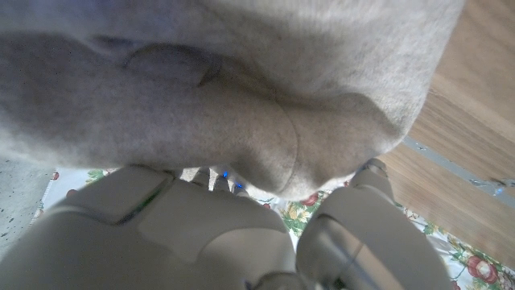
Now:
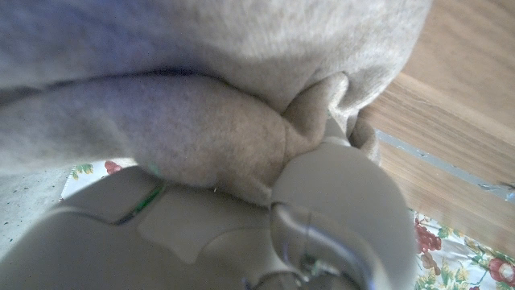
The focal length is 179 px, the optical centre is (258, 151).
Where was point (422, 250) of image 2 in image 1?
hidden
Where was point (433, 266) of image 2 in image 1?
hidden
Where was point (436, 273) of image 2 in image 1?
hidden
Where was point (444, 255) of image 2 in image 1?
hidden
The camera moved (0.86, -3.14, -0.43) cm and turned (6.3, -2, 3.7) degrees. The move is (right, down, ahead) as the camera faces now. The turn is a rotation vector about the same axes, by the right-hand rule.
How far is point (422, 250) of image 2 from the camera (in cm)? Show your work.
Same point in image 1: hidden, so can't triangulate
Depth by eye ≈ 46.8 cm
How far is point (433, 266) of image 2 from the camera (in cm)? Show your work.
Same point in image 1: hidden, so can't triangulate
Depth by eye ≈ 45.8 cm
